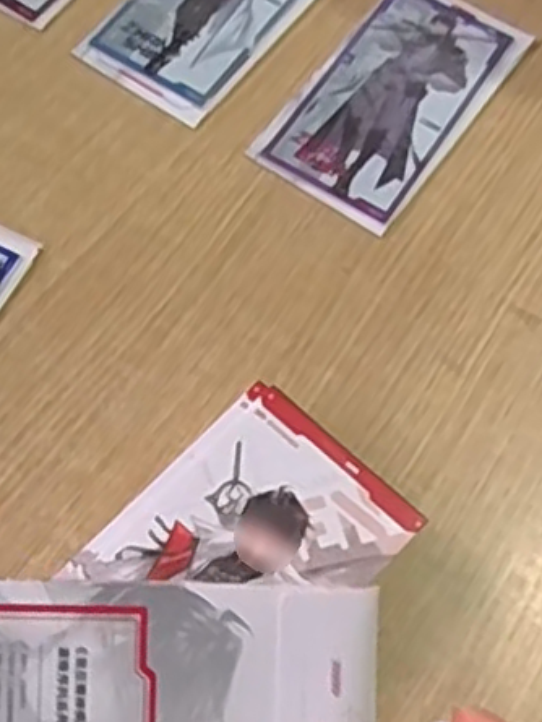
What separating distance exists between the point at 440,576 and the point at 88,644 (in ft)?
0.71

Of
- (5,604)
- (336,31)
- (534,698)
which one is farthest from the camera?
(336,31)

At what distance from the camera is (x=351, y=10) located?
0.55 m

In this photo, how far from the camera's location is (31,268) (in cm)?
45.3

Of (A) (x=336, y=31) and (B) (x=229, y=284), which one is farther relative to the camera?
(A) (x=336, y=31)

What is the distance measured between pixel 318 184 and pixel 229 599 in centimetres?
30.5

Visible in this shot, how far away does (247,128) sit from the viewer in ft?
1.66

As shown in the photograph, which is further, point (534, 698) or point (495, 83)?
point (495, 83)

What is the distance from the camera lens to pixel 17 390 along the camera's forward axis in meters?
0.43

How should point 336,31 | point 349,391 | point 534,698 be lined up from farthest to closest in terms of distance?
point 336,31, point 349,391, point 534,698

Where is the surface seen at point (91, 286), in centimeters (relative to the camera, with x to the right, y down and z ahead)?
(-8.7, -3.6, 45.5)

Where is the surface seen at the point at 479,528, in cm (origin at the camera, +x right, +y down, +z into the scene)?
(9.1, 7.3, 41.7)

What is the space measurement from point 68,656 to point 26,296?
256 millimetres

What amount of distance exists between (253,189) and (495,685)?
0.26m

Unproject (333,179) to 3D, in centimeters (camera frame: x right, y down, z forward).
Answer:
(3.2, -9.3, 49.3)

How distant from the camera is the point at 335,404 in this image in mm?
438

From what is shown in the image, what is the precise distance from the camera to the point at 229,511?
376 mm

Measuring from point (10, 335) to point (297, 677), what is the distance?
0.864ft

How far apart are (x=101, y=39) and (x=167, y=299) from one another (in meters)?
0.17

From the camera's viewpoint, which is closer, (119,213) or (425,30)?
(119,213)

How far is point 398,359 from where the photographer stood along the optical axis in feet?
1.48

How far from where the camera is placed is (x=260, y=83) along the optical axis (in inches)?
20.39

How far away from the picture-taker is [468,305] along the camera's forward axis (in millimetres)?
467
